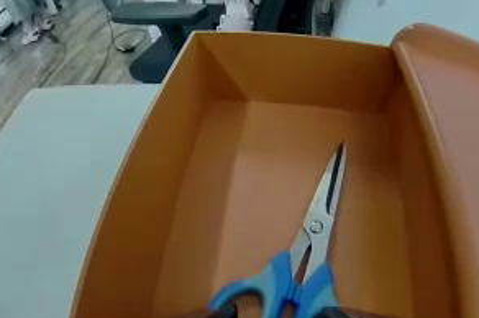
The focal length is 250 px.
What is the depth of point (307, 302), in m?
0.109
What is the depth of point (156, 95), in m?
0.110
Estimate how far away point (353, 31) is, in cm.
51.6
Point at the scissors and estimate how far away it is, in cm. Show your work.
Location: (276, 286)
Opposite edges: (228, 284), (331, 290)
Apparent size = sqrt((331 - 228)**2 + (290 - 284)**2) = 103 px
Real size ~ 5.0 cm
Distance = focal length * real size / apparent size = 250 * 5.0 / 103 = 12.1 cm
